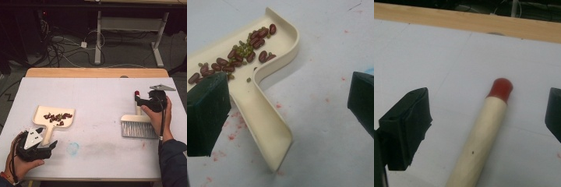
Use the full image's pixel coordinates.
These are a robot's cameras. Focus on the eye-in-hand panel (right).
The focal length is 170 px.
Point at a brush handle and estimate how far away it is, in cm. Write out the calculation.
Position in the image: (481, 132)
Opposite edges: (470, 130), (494, 141)
Span in pixels = sqrt((494 - 470)^2 + (141 - 130)^2) = 26 px
Physical span: about 2.2 cm
Depth = focal length * physical span / span in pixels = 170 * 2.2 / 26 = 14.4 cm
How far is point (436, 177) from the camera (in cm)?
14.2
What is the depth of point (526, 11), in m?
1.655
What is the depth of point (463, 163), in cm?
12.7
